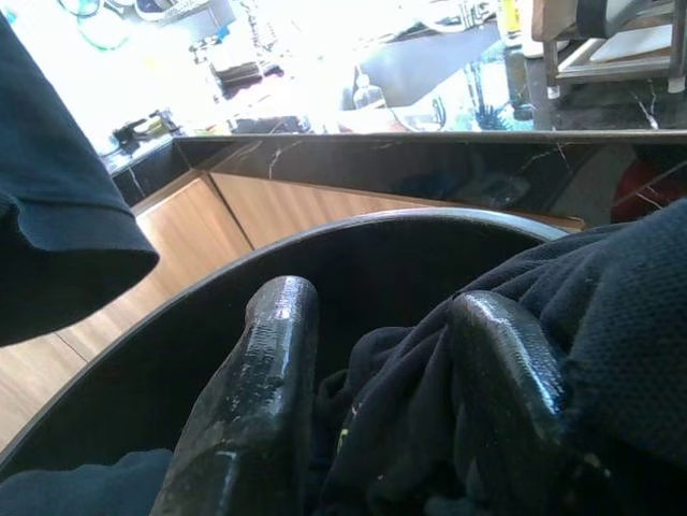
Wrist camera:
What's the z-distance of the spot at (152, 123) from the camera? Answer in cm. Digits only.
131.4

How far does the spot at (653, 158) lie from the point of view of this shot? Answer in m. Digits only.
0.343

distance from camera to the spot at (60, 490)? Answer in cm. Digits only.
17.6

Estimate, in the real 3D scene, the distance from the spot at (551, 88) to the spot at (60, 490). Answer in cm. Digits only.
51.0

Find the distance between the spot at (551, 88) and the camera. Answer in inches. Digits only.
17.9

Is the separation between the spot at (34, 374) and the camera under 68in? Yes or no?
Yes.

